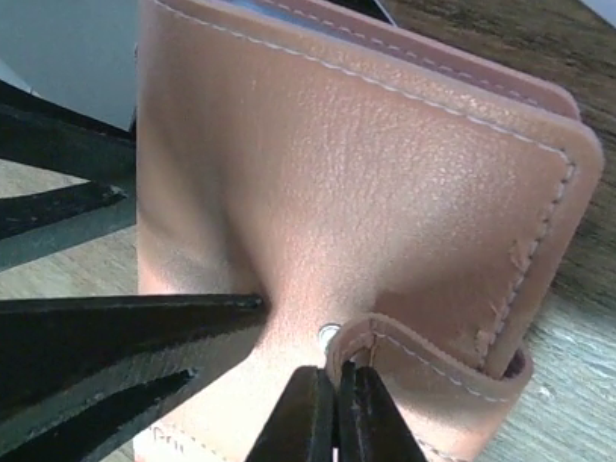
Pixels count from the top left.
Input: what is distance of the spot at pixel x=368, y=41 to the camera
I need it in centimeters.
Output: About 8.5 cm.
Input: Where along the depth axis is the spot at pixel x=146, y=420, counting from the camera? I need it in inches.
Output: About 4.1 in.
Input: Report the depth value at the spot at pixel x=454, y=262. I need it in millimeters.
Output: About 83 mm.
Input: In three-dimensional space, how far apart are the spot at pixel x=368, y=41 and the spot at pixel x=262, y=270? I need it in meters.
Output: About 0.043 m.
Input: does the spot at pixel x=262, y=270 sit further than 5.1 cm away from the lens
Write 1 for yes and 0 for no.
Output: 1
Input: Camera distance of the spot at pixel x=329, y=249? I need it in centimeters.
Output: About 9.4 cm.
